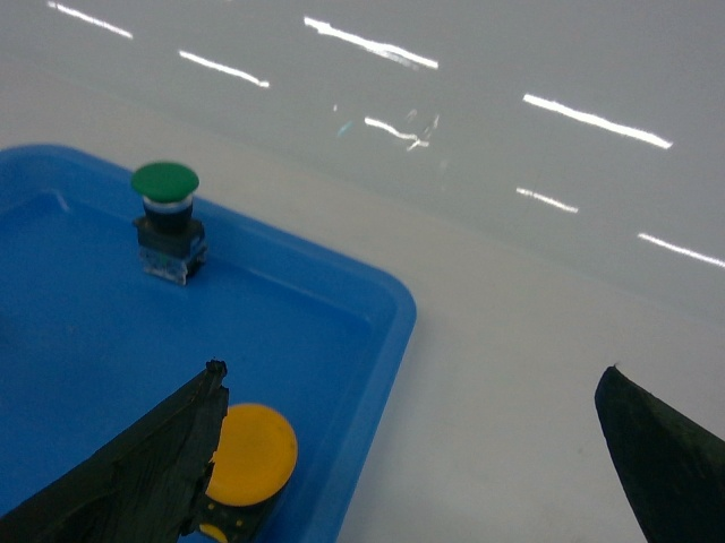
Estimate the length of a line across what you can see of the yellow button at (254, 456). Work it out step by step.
True span ≈ 3.6 cm
Opposite edges: (240, 506), (269, 407)
Span in the image = √((269 − 240)² + (506 − 407)²) = 103 px
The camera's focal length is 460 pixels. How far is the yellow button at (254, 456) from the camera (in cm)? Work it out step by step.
Distance = focal length × true span ÷ span in the image = 460 × 3.6 ÷ 103 = 16.1 cm
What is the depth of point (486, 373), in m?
0.32
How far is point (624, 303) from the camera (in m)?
0.42
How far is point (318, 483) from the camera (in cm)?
22.0
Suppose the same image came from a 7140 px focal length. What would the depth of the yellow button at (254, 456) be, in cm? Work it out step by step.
Distance = focal length × true span ÷ span in the image = 7140 × 3.6 ÷ 103 = 249.6 cm
